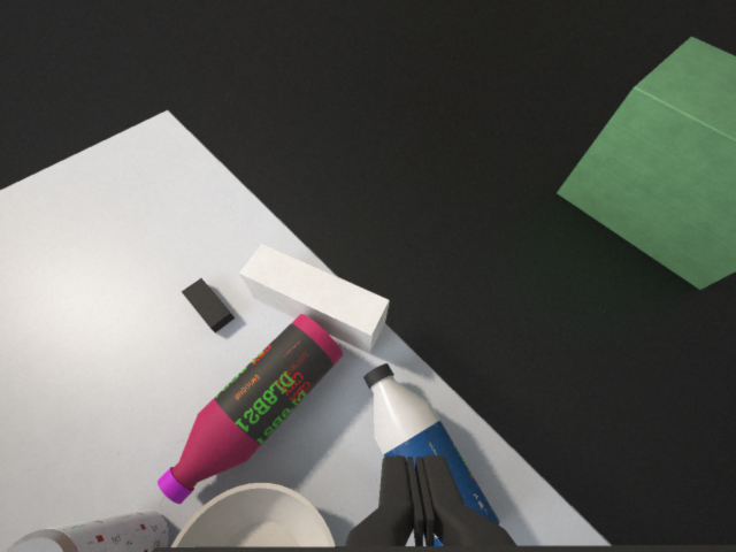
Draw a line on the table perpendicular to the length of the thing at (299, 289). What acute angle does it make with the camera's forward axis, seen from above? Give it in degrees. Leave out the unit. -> 26
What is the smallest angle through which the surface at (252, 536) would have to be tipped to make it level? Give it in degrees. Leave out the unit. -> 0
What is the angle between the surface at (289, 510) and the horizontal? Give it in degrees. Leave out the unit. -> 47
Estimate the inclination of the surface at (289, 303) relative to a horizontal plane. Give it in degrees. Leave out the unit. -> 89
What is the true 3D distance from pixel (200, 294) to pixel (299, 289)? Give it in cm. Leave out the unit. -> 14
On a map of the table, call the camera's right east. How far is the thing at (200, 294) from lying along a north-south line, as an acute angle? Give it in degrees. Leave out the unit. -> 47
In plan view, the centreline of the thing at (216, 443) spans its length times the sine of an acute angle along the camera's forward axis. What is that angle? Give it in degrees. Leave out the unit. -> 49
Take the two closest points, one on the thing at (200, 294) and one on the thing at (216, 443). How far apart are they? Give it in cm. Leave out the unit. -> 7
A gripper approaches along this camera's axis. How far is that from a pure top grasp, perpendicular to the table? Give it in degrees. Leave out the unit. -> 28
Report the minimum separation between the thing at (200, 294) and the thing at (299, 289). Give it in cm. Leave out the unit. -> 3
